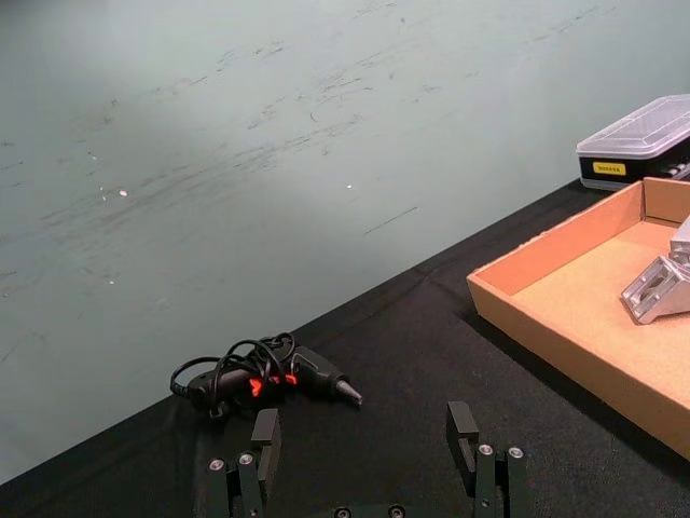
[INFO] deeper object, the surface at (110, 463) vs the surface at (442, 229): The surface at (442, 229)
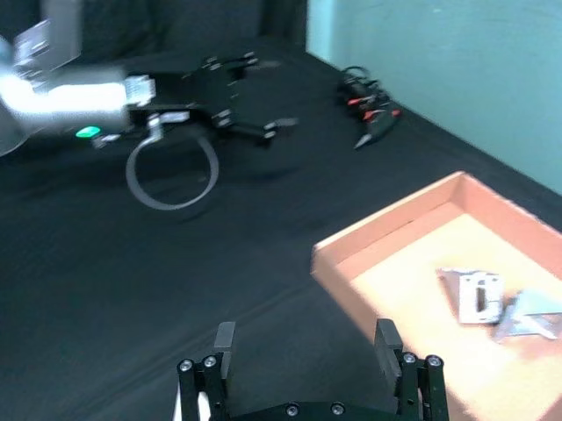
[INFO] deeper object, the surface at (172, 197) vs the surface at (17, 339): The surface at (172, 197)
